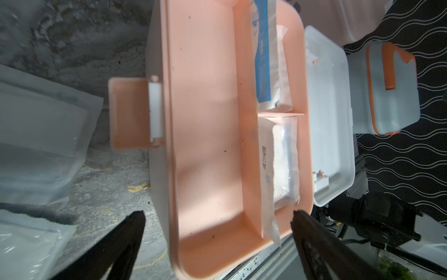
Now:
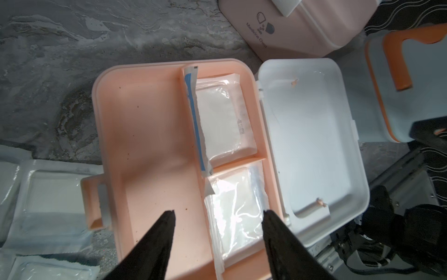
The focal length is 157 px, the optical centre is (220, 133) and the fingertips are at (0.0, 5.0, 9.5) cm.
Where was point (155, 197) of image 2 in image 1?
[197, 129]
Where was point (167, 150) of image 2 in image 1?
[213, 80]
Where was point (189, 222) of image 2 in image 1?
[226, 166]
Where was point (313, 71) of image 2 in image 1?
[330, 57]
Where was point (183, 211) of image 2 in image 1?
[222, 153]
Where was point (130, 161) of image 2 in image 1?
[177, 77]
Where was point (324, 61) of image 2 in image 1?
[339, 51]
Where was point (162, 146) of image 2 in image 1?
[210, 73]
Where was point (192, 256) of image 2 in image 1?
[225, 204]
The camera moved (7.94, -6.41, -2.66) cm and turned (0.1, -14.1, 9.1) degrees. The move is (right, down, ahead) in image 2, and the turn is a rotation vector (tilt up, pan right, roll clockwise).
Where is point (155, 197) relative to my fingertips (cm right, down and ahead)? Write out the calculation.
Same point in image 1: (197, 129)
Lens distortion: small
Corrected for the turn = (197, 129) rotated by (-0.1, 14.1, -9.1) degrees = (235, 130)
Parallax in x = 235 - 155 = 80 px
Pixels from centre = 235 - 220 = 15 px
Depth = (focal length * move right - pixels from centre * move ahead) / parallax = (157 * 7.94 - 15 * (-2.66)) / 80 = (1246.58 - (-39.9)) / 80 = 1286.48 / 80 = 16.1 cm
Right of the camera: about -6.6 cm
Down from the camera: about 6.2 cm
Offset = (right, down, depth) - fingertips = (-6.6, 6.2, 16.1) - (0.0, 5.0, 9.5) = (-6.6, 1.2, 6.6) cm
Is that point where the fingertips would close? no
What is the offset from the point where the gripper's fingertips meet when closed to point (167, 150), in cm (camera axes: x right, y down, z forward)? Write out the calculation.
Same point in image 1: (213, 80)
Lens distortion: small
Corrected for the turn = (213, 80) rotated by (-0.1, 14.1, -9.1) degrees = (243, 78)
Parallax in x = 243 - 167 = 76 px
Pixels from centre = 243 - 220 = 23 px
Depth = (focal length * move right - pixels from centre * move ahead) / parallax = (157 * 7.94 - 23 * (-2.66)) / 76 = (1246.58 - (-61.18)) / 76 = 1307.76 / 76 = 17.2 cm
Right of the camera = (x - centre x) * depth / focal length = (167 - 220) * 17.2 / 157 = -5.8 cm
Down from the camera = (y - centre y) * depth / focal length = (150 - 133) * 17.2 / 157 = 1.9 cm
Offset = (right, down, depth) - fingertips = (-5.8, 1.9, 17.2) - (0.0, 5.0, 9.5) = (-5.8, -3.1, 7.7) cm
Is that point where the fingertips would close? no
